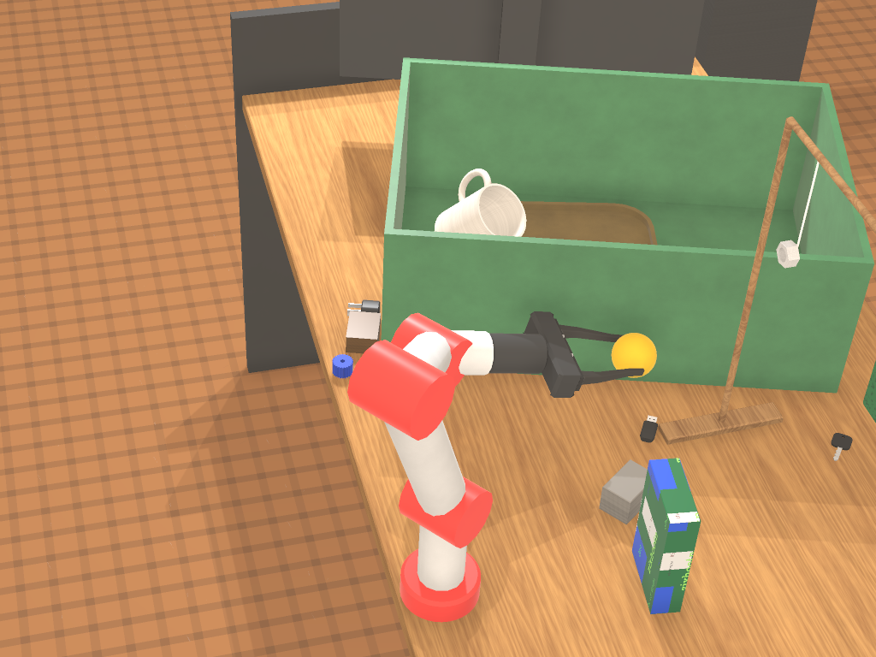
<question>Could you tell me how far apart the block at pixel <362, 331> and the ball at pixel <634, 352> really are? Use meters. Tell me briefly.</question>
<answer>Roughly 0.37 m in a straight line.</answer>
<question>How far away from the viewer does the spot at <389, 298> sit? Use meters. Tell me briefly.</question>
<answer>Depth: 2.03 m.</answer>
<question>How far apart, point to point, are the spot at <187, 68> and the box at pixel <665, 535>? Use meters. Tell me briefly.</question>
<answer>Estimated: 2.30 m.</answer>
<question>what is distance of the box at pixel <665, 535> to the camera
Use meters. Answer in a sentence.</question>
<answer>Its depth is about 1.74 m.</answer>
